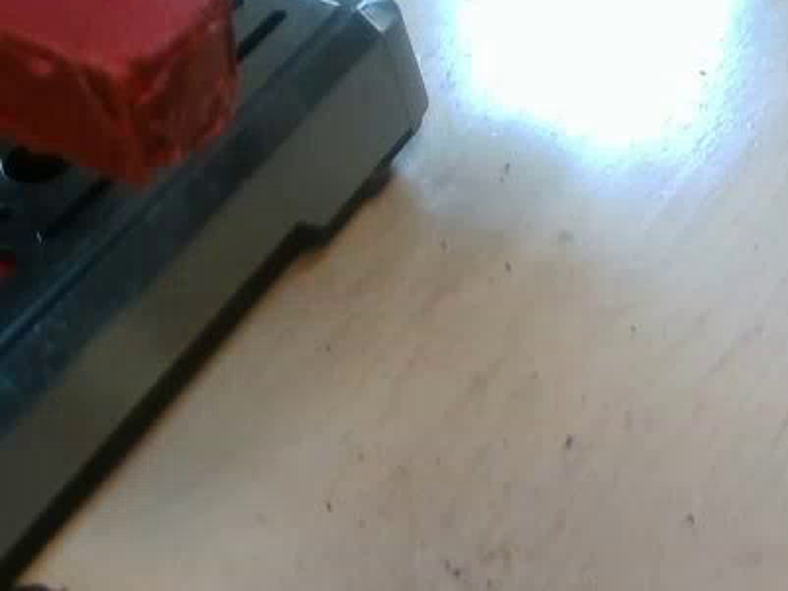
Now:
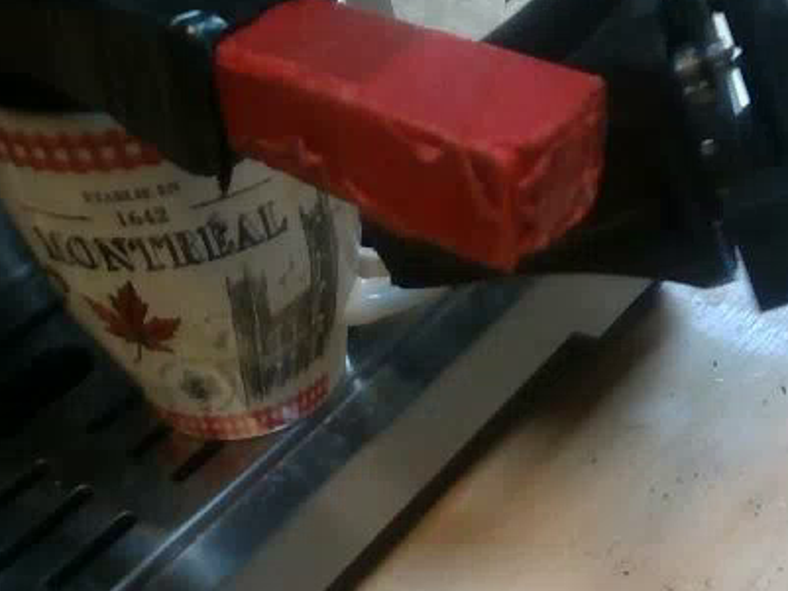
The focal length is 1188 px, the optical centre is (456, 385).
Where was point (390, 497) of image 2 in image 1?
[114, 403]
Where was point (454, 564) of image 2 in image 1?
[191, 463]
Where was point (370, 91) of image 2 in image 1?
out of view
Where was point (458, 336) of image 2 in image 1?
[174, 234]
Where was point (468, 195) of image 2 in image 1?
[89, 111]
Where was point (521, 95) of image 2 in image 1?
[139, 3]
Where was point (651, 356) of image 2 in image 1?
[381, 241]
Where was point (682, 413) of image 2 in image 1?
[413, 297]
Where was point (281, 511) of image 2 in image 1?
out of view
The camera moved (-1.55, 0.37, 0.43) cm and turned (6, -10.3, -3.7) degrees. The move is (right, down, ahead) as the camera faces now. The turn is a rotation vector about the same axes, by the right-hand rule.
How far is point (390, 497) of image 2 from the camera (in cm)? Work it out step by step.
In image 1: (114, 403)
Lens distortion: small
Corrected for the turn = (114, 403) rotated by (-6, 10.3, 3.7) degrees = (330, 511)
Parallax in x = 330 - 390 = -60 px
Pixels from centre = 330 - 456 = -126 px
Depth = (focal length * move right - pixels from centre * move ahead) / parallax = (1188 * (-1.55) - (-126) * 0.43) / (-60) = (-1841.4 - (-54.18)) / (-60) = -1787.22 / (-60) = 29.8 cm
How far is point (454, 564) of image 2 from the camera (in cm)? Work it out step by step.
In image 1: (191, 463)
Lens distortion: small
Corrected for the turn = (191, 463) rotated by (-6, 10.3, 3.7) degrees = (399, 576)
Parallax in x = 399 - 454 = -55 px
Pixels from centre = 399 - 456 = -57 px
Depth = (focal length * move right - pixels from centre * move ahead) / parallax = (1188 * (-1.55) - (-57) * 0.43) / (-55) = (-1841.4 - (-24.51)) / (-55) = -1816.89 / (-55) = 33.0 cm
